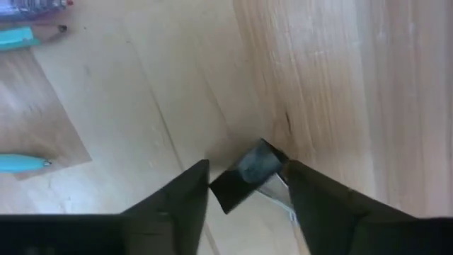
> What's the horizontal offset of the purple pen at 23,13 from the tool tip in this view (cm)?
Left 9 cm
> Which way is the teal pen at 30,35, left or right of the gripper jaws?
Left
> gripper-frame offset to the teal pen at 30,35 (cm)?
Left 9 cm, up 6 cm and forward 1 cm
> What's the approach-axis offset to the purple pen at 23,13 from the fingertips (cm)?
1 cm
